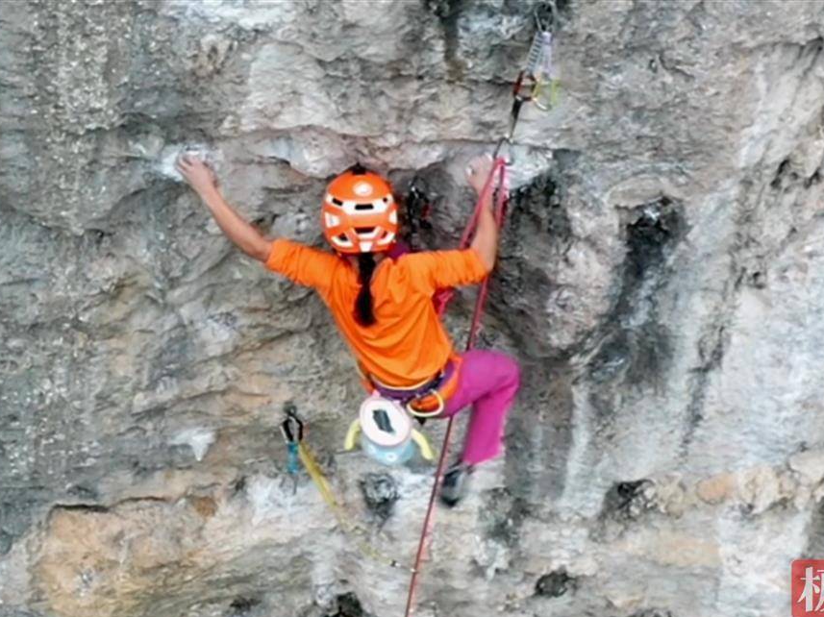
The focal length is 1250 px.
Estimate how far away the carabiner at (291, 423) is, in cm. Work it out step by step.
Endpoints: (285, 405), (299, 443)
Real span: about 14.5 cm
Apparent span = sqrt((299 - 285)^2 + (443 - 405)^2) = 40 px
Distance from the camera = focal length * real span / apparent span = 1250 * 14.5 / 40 = 453.1 cm
